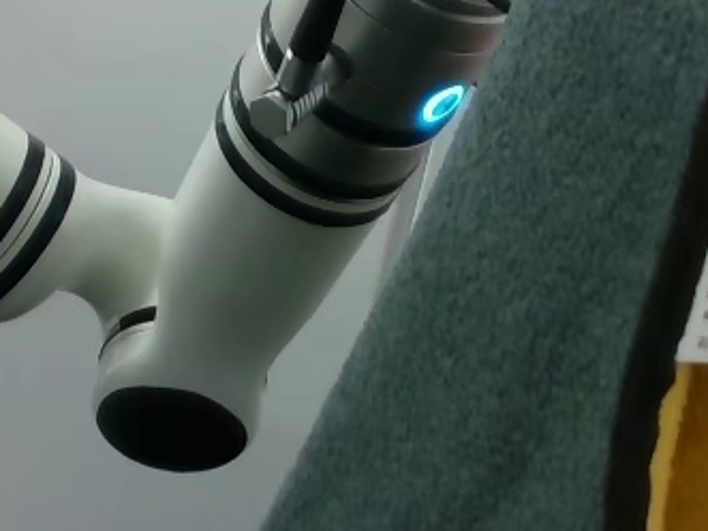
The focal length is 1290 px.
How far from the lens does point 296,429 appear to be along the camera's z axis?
61.1 centimetres

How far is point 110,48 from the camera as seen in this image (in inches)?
22.74

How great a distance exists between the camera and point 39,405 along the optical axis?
60.0 centimetres

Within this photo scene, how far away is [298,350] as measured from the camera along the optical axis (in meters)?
0.60

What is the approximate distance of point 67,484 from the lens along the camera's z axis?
605 millimetres

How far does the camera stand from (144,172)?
1.921 feet

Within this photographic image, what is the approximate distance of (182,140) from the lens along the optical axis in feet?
1.92

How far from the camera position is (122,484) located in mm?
606

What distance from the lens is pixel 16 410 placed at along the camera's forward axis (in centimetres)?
59.9
